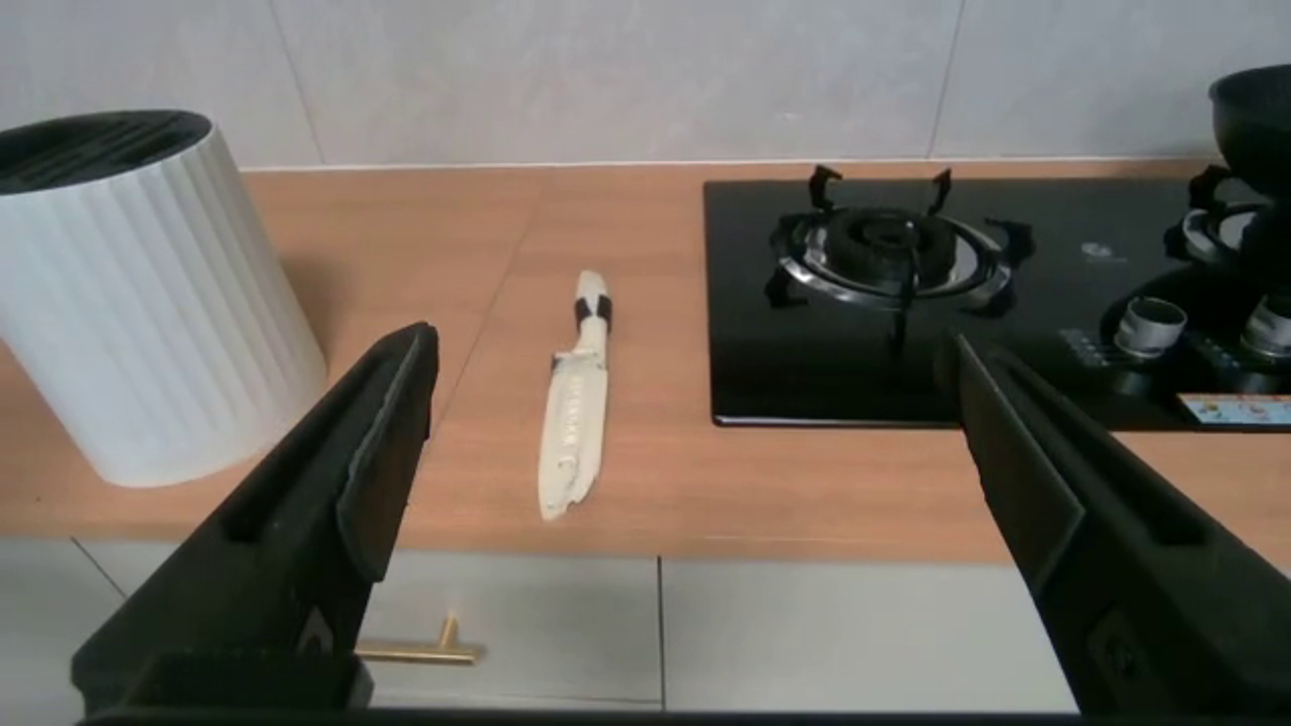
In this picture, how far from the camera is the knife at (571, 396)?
0.435 meters
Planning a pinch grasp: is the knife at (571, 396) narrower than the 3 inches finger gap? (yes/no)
yes
